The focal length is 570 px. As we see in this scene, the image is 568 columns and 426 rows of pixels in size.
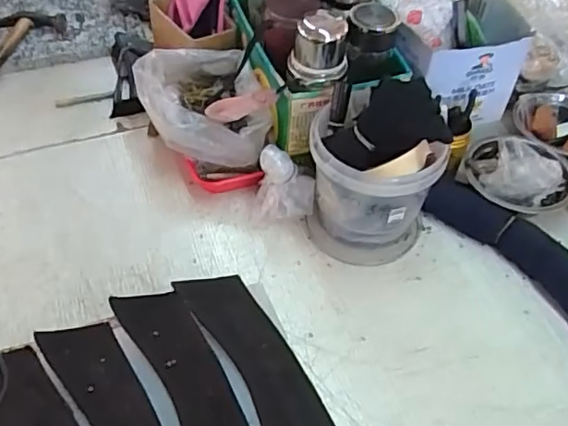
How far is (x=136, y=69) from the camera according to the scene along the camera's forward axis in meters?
0.795

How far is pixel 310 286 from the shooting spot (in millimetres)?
699

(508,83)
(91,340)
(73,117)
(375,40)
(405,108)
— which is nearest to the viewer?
(91,340)

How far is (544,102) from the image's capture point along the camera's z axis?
0.885 meters

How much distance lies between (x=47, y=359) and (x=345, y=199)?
362 millimetres

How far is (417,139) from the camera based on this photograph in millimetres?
651

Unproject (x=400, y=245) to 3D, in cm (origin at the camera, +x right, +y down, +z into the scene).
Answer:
(15.0, 4.3, 74.5)

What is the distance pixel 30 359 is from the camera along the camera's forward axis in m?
0.535

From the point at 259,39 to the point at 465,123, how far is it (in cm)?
30.0

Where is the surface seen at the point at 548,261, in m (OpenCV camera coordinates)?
(0.322, 0.060, 0.712)

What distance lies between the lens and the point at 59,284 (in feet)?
2.232

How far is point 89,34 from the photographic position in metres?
1.033

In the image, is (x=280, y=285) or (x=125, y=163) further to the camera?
(x=125, y=163)

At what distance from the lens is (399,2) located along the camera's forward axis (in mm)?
790

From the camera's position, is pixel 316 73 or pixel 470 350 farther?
pixel 316 73

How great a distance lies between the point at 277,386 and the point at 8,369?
25.7 cm

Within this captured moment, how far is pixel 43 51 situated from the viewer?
1009 millimetres

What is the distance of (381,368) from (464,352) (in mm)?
96

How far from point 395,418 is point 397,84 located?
1.213 ft

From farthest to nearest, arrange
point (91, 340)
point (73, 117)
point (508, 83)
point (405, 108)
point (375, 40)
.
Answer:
point (73, 117), point (508, 83), point (375, 40), point (405, 108), point (91, 340)

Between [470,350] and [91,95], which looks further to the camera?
[91,95]

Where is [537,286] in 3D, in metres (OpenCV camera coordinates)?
(0.306, 0.089, 0.700)

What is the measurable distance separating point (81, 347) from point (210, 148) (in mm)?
322
